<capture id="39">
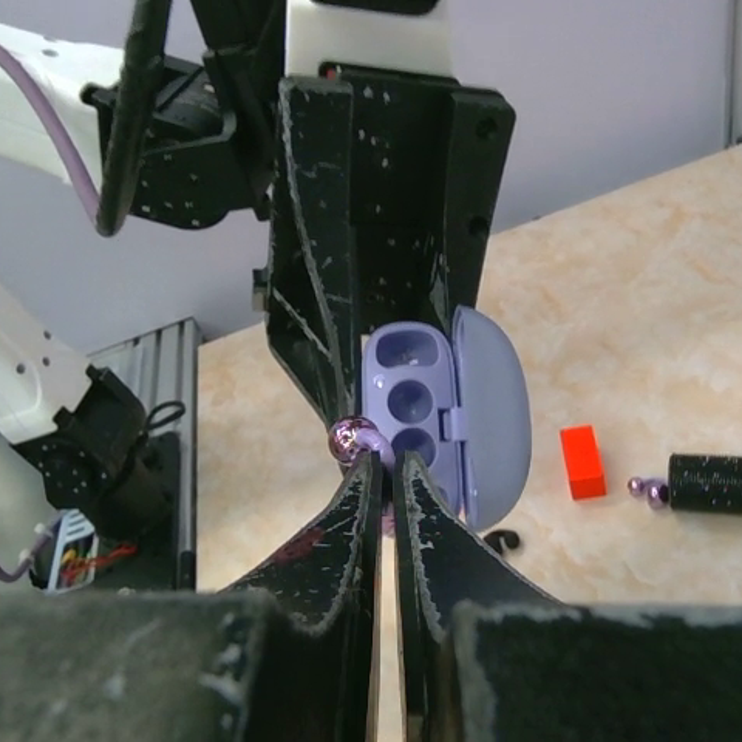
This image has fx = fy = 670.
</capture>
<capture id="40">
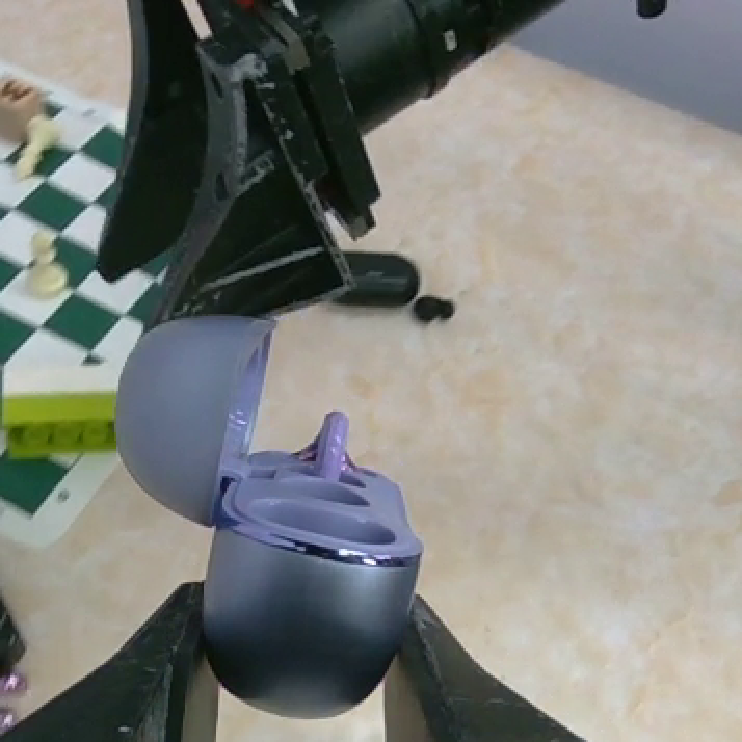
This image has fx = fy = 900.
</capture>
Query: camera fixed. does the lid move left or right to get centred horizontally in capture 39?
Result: Left.
